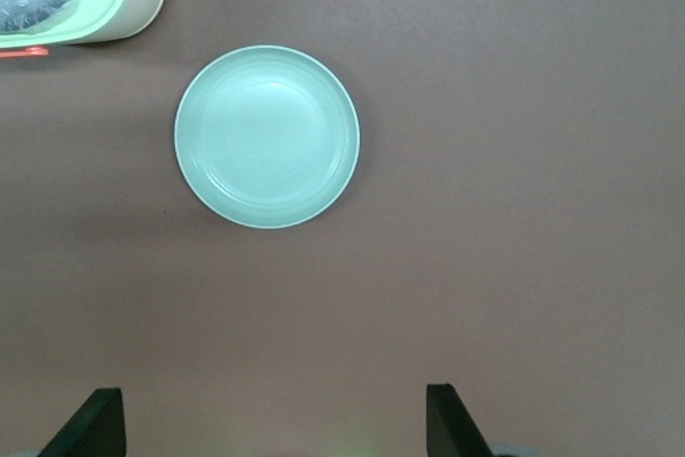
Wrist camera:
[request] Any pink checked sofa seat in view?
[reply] No
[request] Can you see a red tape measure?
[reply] No
